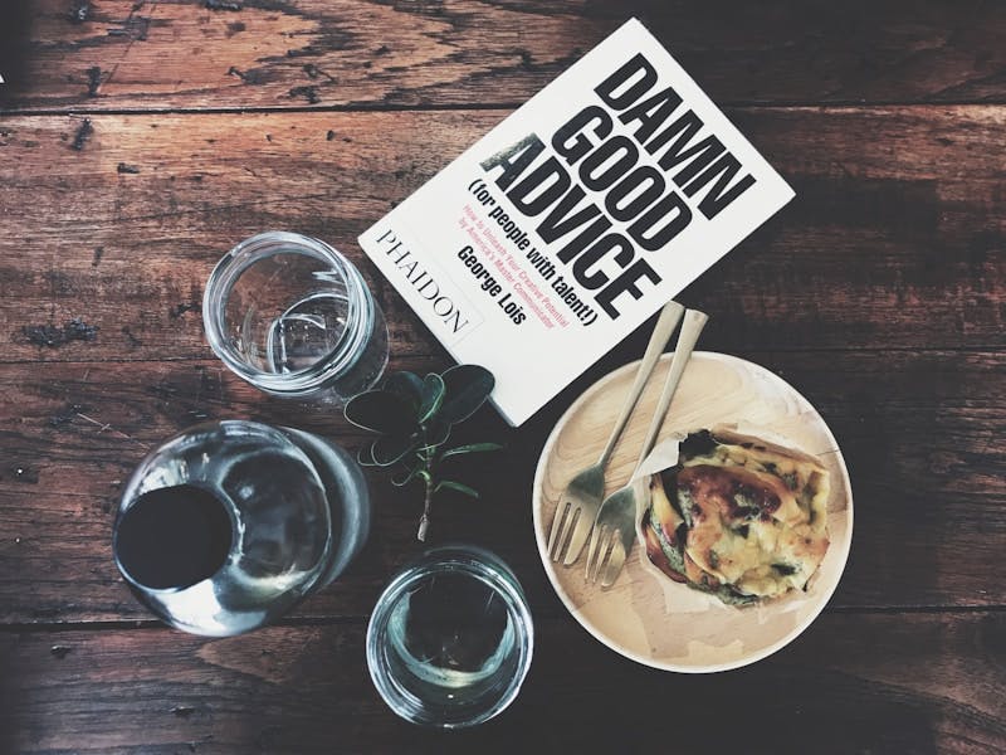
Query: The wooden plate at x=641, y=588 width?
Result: Around 6.1 in.
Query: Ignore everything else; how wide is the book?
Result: Around 4.8 in.
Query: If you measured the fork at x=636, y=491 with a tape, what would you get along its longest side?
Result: Around 5.5 in.
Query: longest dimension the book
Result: Around 7.1 in.
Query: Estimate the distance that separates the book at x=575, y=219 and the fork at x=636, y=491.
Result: Around 5.5 in.
